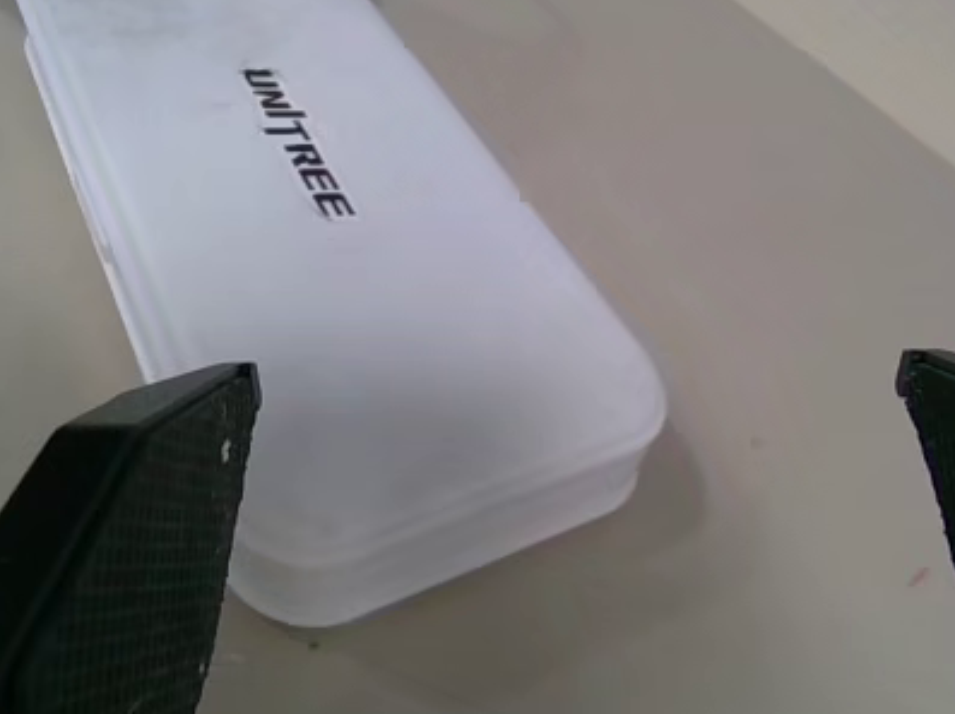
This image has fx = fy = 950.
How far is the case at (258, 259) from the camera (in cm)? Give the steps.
Actual span ≈ 8.5 cm
Opposite edges: (122, 316), (495, 161)
Span in the image = √((495 − 122)² + (316 − 161)²) = 404 px
Distance = focal length × actual span / span in the image = 950 × 8.5 / 404 = 20.0 cm
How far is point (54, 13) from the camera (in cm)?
22.6
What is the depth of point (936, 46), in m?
0.363
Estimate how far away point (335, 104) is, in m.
0.216
